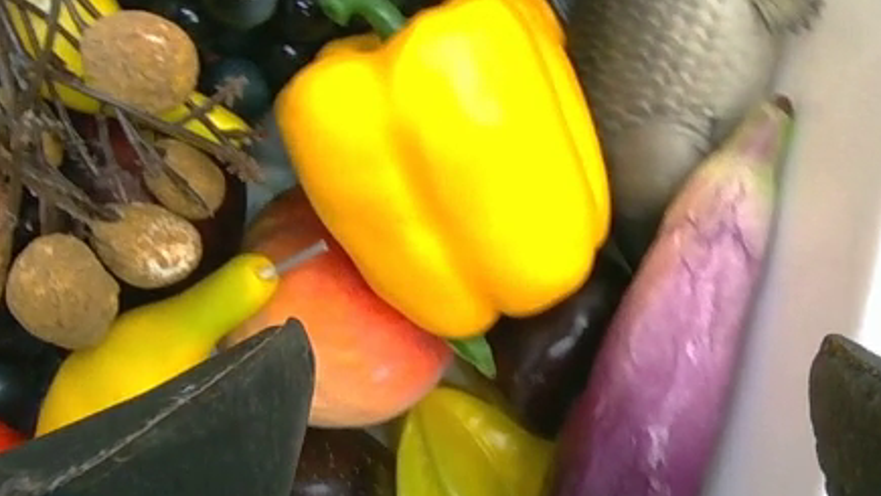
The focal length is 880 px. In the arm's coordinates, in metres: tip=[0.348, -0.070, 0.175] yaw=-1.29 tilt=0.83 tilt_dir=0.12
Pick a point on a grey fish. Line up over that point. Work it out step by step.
Grey fish: pixel (687, 7)
Where the gripper would land: (514, 308)
Offset right in the picture ≈ 0.047 m
Offset up in the picture ≈ 0.077 m
Picture right, in the arm's axes = (cos(yaw), sin(yaw)) = (cos(-1.29), sin(-1.29)) = (0.277, -0.961)
Picture up, in the arm's axes = (-sin(yaw), cos(yaw)) = (0.961, 0.277)
Move = offset right · picture right + offset up · picture up = 0.047 · (0.277, -0.961) + 0.077 · (0.961, 0.277) = (0.087, -0.024) m
New position = tip + move = (0.348, -0.070) + (0.087, -0.024) = (0.435, -0.094) m
Distance to move = √(0.087² + (-0.024)²) = 0.090 m
Lined up before moving (within 0.02 m)? 0.090 ≥ 0.02, so no
